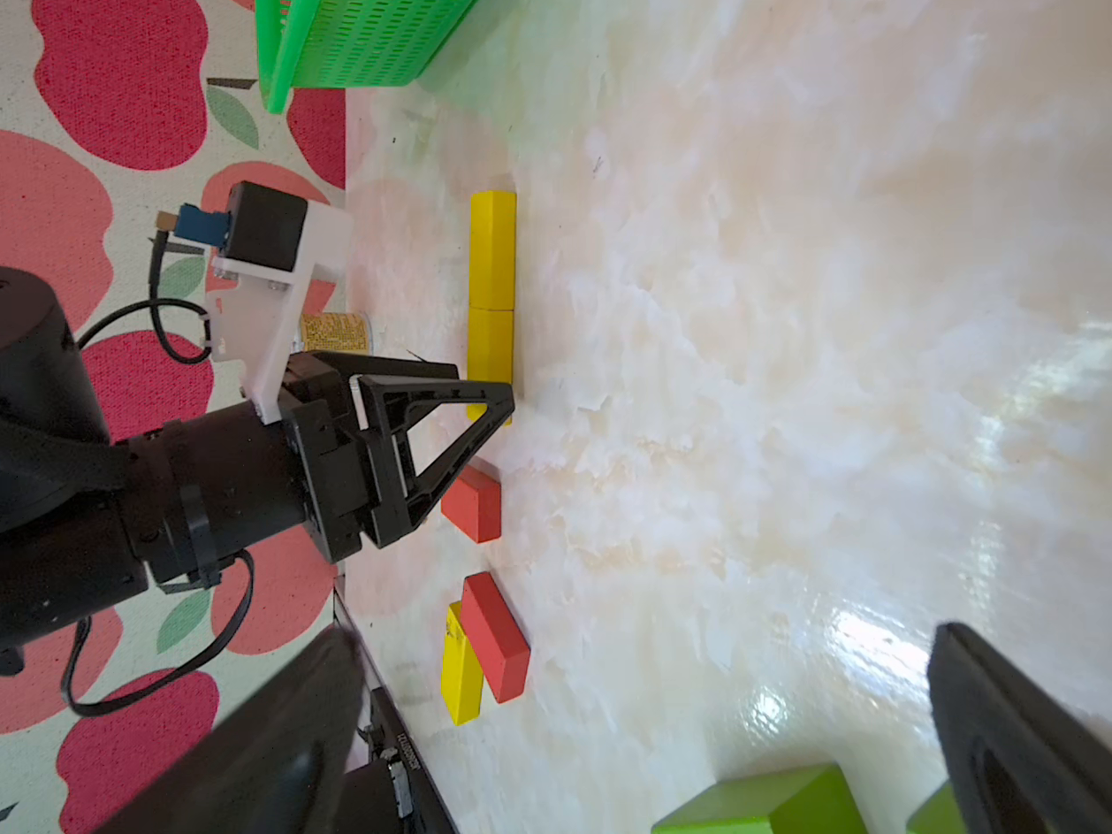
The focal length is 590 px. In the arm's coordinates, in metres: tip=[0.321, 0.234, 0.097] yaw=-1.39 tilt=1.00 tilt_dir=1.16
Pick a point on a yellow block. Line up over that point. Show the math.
Yellow block: at (495, 203)
Going straight down, the gripper lands at: (914, 552)
Offset right in the image ≈ -0.221 m
Offset up in the image ≈ 0.118 m
Image right, in the arm's axes = (cos(yaw), sin(yaw)) = (cos(-1.39), sin(-1.39)) = (0.180, -0.984)
Image up, in the arm's axes = (-sin(yaw), cos(yaw)) = (0.984, 0.180)
Move = offset right * image right + offset up * image up = -0.221 * (0.180, -0.984) + 0.118 * (0.984, 0.180) = (0.076, 0.239) m
Target = tip + move = (0.321, 0.234) + (0.076, 0.239) = (0.397, 0.473) m
Distance to move = sqrt(0.076^2 + 0.239^2) = 0.251 m
Lined up before moving (within 0.02 m)? 0.251 >= 0.02, so no
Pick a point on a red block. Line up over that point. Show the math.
Red block: at (489, 623)
Going straight down, the gripper lands at: (914, 552)
Offset right in the image ≈ -0.234 m
Offset up in the image ≈ -0.097 m
Image right, in the arm's axes = (cos(yaw), sin(yaw)) = (cos(-1.39), sin(-1.39)) = (0.180, -0.984)
Image up, in the arm's axes = (-sin(yaw), cos(yaw)) = (0.984, 0.180)
Move = offset right * image right + offset up * image up = -0.234 * (0.180, -0.984) + (-0.097) * (0.984, 0.180) = (-0.138, 0.213) m
Target = tip + move = (0.321, 0.234) + (-0.138, 0.213) = (0.183, 0.447) m
Distance to move = sqrt((-0.138)^2 + 0.213^2) = 0.254 m
Lined up before moving (within 0.02 m)? 0.254 >= 0.02, so no
